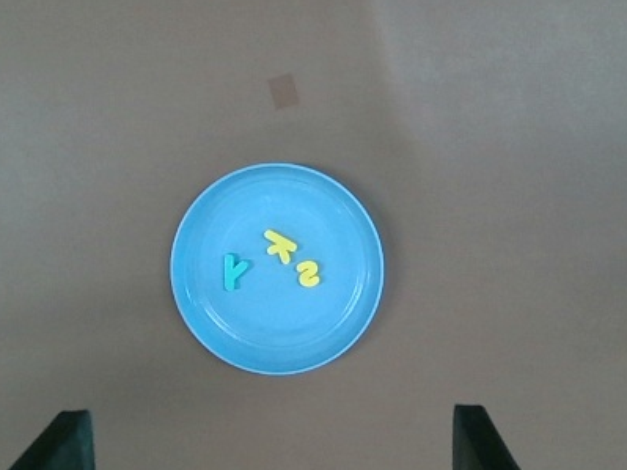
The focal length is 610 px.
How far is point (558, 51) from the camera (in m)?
0.574
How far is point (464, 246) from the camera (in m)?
0.583
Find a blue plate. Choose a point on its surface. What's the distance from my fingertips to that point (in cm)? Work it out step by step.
Where the fingertips would meet: pixel (276, 419), depth ≈ 16.4 cm
Blue plate: pixel (275, 260), depth ≈ 58.1 cm
Forward = object depth - fingertip depth = 58.1 - 16.4 = 41.7 cm
Right of the fingertips ≈ -2.7 cm
Down from the fingertips ≈ 0.5 cm
Total distance = sqrt(forward^2 + right^2 + down^2) = sqrt(41.7^2 + (-2.7)^2 + 0.5^2) = 41.8 cm
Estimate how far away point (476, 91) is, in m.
0.578
